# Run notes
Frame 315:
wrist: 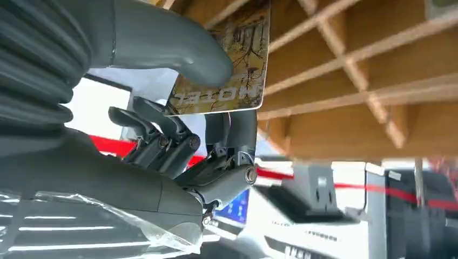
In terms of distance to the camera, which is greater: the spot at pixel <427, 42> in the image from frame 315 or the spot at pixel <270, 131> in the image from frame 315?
the spot at pixel <270, 131> in the image from frame 315
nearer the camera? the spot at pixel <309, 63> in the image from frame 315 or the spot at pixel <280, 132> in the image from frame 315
the spot at pixel <309, 63> in the image from frame 315
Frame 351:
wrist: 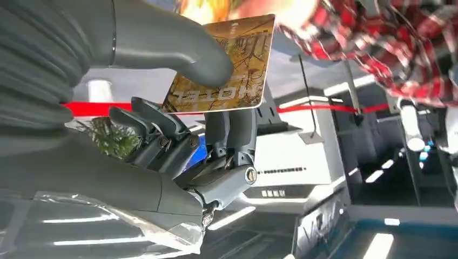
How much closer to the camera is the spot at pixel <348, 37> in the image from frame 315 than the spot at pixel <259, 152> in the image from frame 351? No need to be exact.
5119 mm
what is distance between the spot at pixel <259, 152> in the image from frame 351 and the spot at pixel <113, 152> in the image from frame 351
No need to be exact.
around 3248 mm
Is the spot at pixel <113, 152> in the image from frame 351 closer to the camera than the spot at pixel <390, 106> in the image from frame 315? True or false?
false
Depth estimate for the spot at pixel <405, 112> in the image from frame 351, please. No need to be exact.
around 1500 mm
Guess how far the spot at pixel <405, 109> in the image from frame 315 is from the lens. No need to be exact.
around 145 mm
